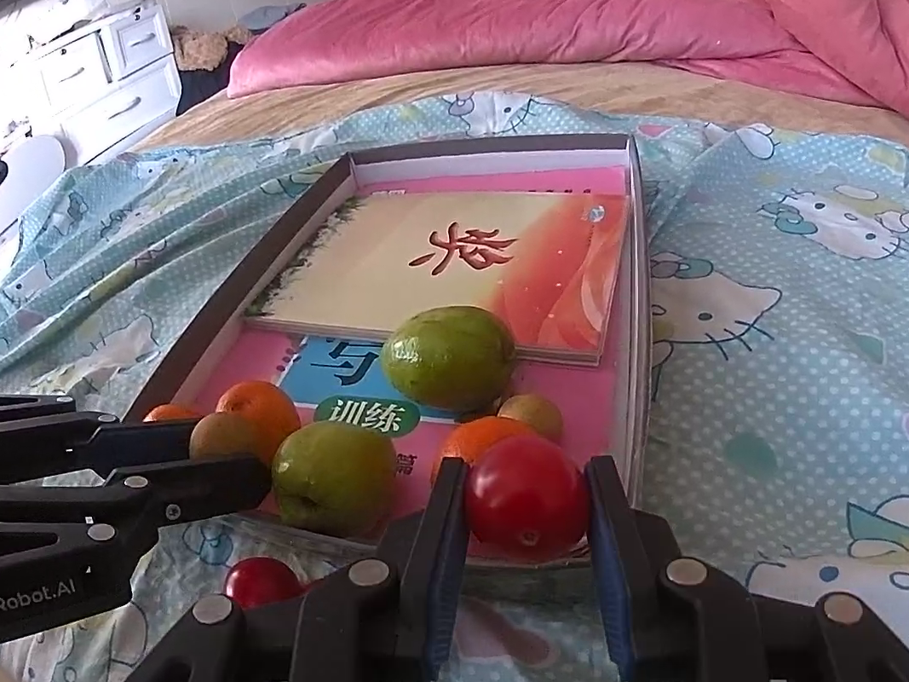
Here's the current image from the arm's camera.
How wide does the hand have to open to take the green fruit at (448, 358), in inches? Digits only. 2.1
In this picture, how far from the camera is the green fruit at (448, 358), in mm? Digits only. 195
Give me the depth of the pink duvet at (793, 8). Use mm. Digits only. 489
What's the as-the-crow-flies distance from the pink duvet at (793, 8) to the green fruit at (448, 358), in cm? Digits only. 61.9
